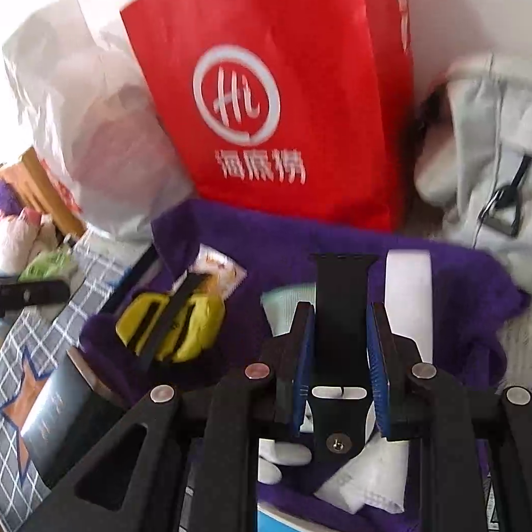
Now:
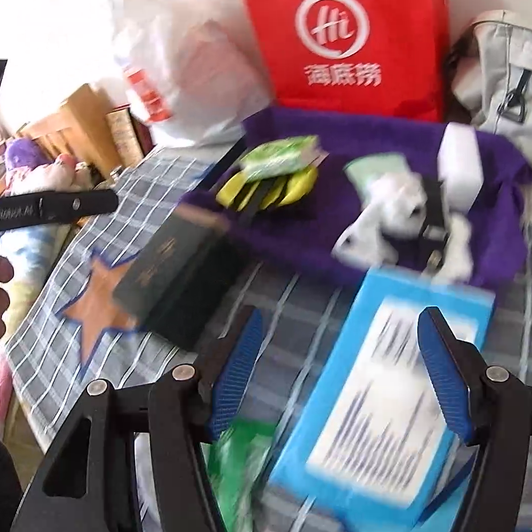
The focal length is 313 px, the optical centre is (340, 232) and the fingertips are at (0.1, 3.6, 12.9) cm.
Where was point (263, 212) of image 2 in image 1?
[160, 363]
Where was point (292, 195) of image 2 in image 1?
[189, 347]
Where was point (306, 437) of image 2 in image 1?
out of view
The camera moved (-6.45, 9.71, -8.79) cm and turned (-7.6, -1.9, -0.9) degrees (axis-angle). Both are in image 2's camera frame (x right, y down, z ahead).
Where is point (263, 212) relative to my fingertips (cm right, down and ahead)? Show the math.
Same point in image 1: (160, 363)
Lens distortion: too large to triangulate
Estimated depth ≈ 31.3 cm
Right of the camera ≈ -7.9 cm
Down from the camera ≈ -2.1 cm
From the fingertips = (right, down, depth) − fingertips = (-7.9, -2.1, 31.3) − (0.1, 3.6, 12.9) = (-8.0, -5.7, 18.4) cm
Between the fingers? no
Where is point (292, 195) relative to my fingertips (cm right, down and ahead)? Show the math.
Same point in image 1: (189, 347)
Lens distortion: too large to triangulate
Estimated depth ≈ 30.7 cm
Right of the camera ≈ -4.9 cm
Down from the camera ≈ -3.7 cm
From the fingertips = (right, down, depth) − fingertips = (-4.9, -3.7, 30.7) − (0.1, 3.6, 12.9) = (-5.0, -7.3, 17.8) cm
Between the fingers? no
